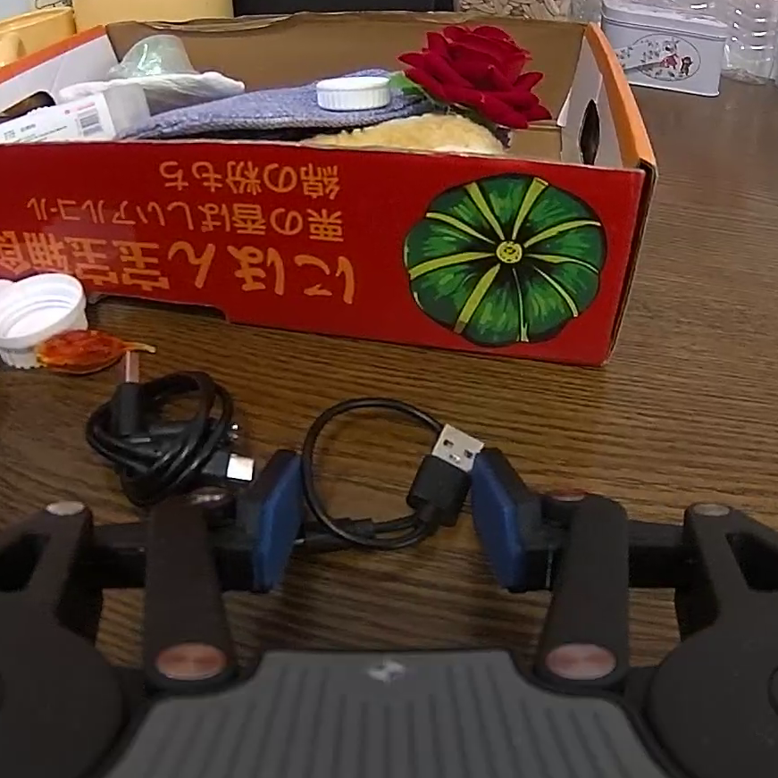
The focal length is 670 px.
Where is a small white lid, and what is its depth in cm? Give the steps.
Location: (340, 94)
Endpoints: (317, 95), (390, 92)
Size in pixels = √((390 − 317)² + (95 − 92)²) = 73 px
True size ≈ 2.8 cm
Distance = focal length × true size / size in pixels = 670 × 2.8 / 73 = 25.7 cm
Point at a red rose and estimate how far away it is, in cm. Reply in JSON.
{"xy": [464, 66], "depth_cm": 23.5}
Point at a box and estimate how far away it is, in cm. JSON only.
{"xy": [489, 255], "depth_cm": 19.4}
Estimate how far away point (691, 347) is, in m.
0.221
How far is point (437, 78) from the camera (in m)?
0.237
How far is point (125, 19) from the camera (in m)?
0.467
